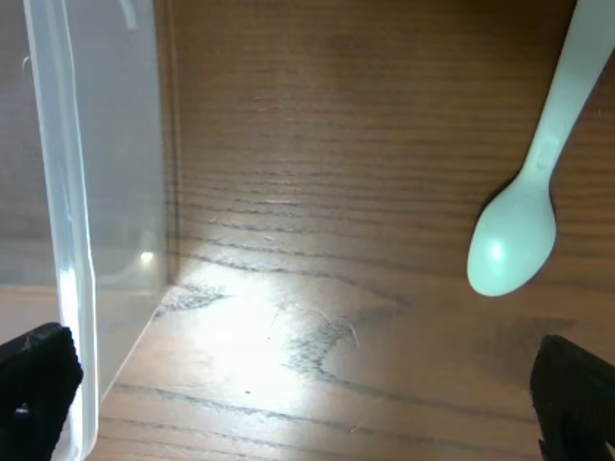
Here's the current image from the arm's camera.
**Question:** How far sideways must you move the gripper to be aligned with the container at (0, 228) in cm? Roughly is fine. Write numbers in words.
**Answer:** fifteen centimetres to the left

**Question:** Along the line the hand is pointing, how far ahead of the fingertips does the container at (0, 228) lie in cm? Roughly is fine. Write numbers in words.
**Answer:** thirteen centimetres

